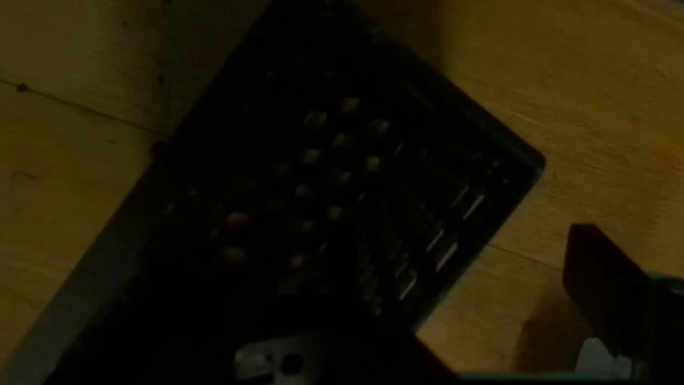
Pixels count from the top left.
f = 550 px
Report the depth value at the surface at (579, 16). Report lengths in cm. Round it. ~26 cm.
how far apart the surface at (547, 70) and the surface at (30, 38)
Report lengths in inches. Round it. ~10 in.
